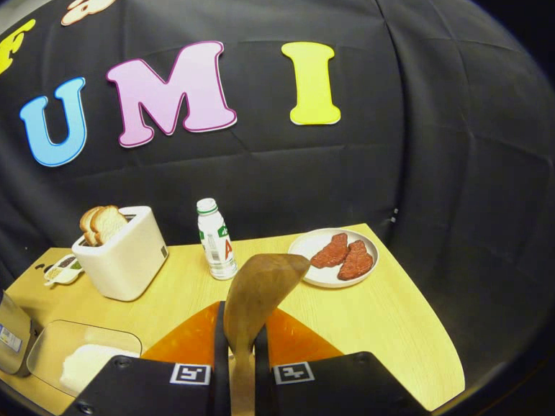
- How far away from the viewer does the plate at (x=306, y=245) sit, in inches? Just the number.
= 22.6
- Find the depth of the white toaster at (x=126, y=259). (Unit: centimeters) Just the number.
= 39.8
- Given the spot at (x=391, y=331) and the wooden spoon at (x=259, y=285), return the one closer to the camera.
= wooden spoon at (x=259, y=285)
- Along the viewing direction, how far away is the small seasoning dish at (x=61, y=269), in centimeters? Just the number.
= 44.9
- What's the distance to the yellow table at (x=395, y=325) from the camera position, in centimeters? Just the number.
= 31.5
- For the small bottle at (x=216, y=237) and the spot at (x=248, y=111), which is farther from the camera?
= spot at (x=248, y=111)
